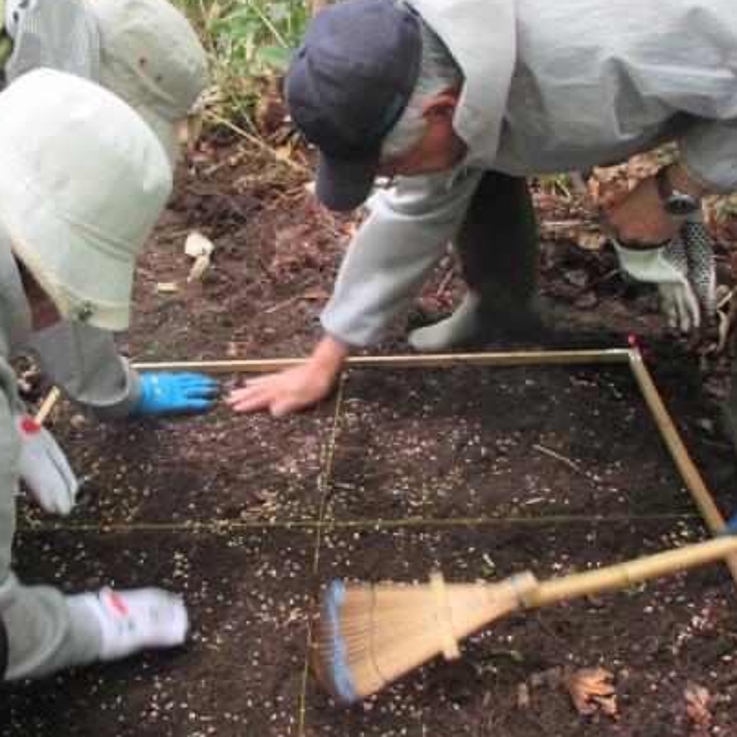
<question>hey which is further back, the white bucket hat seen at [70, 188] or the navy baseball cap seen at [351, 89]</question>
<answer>The navy baseball cap.</answer>
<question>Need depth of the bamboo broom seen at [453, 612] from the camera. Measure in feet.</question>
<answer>4.6 feet.</answer>
